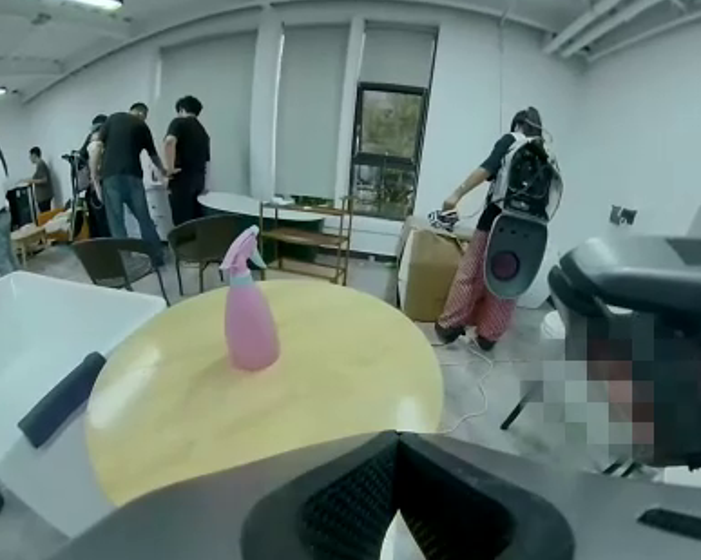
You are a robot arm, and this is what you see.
how far behind the spray bottle at (x=249, y=319), depth-wise, is the spot at pixel (x=442, y=95)?
Roughly 1.82 meters

how far behind the table at (x=334, y=385), depth-wise, is the spot at pixel (x=187, y=283)?
Roughly 1.77 meters

how far behind the spot at pixel (x=285, y=414), depth-wise, is the spot at pixel (x=325, y=84)?
Roughly 2.12 meters

In this image, is the spot at pixel (x=303, y=229) over 1 meter away from the camera? Answer yes or no.
Yes

Work out how far the spot at pixel (x=484, y=122) is from the camera's viewpoint.
Roughly 2.17 meters

Could you tell me how far apart the table at (x=334, y=385) and the spray bottle at (x=249, y=319) really are?
Roughly 0.15 meters

How far away does the spot at pixel (x=386, y=225) sit from the point where this was shot?
Roughly 2.64 meters

